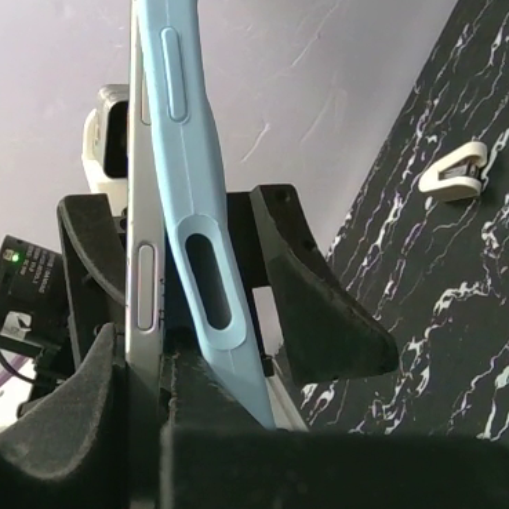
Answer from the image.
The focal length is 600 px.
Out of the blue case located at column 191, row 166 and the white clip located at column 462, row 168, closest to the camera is the blue case.
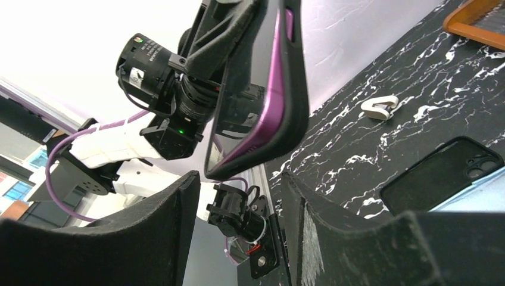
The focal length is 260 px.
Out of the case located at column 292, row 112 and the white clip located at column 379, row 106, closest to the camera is the case.
